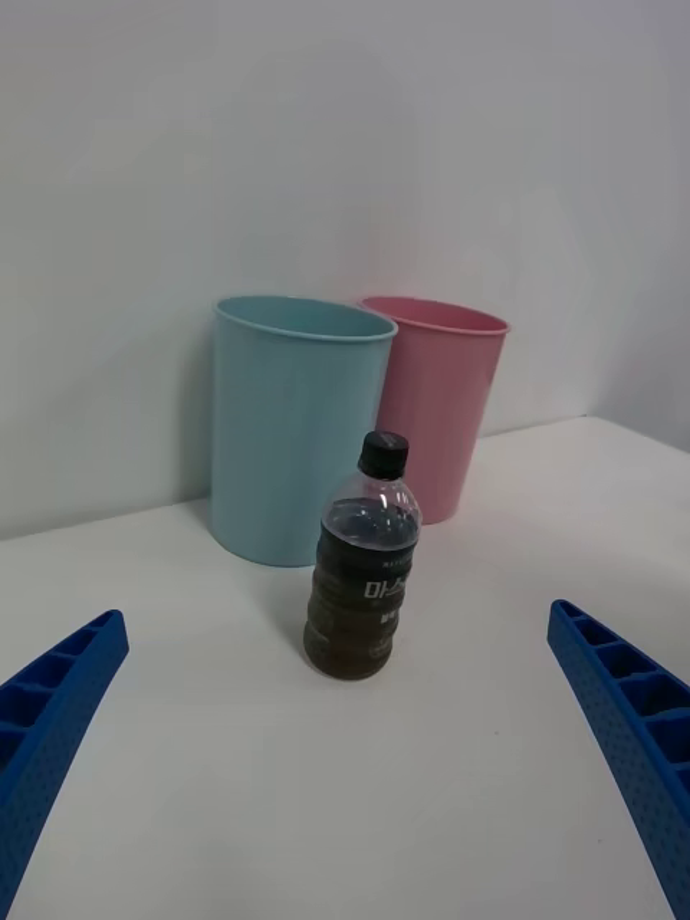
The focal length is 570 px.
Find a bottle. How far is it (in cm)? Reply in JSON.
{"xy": [367, 541], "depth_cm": 36.5}
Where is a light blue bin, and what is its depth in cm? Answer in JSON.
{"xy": [291, 400], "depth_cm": 45.7}
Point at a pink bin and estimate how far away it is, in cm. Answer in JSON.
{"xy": [439, 375], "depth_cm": 54.9}
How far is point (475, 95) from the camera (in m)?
0.617
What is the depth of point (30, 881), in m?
0.270
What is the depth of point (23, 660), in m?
0.392
